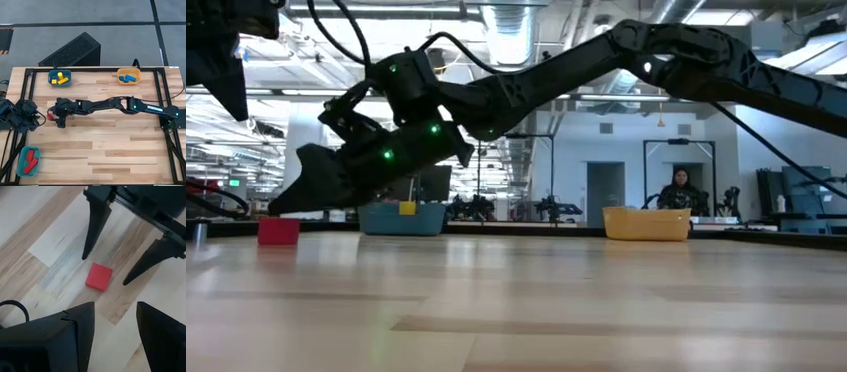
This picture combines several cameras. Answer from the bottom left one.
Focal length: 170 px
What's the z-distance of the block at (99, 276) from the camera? The block at (99, 276) sits about 22.4 cm away.
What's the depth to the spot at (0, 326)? The spot at (0, 326) sits about 23.1 cm away.
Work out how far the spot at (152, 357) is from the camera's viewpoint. I'd say 8.1 cm.
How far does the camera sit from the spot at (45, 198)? Close to 27.2 cm.
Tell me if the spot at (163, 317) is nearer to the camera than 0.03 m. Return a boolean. False
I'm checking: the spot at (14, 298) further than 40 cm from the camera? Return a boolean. False
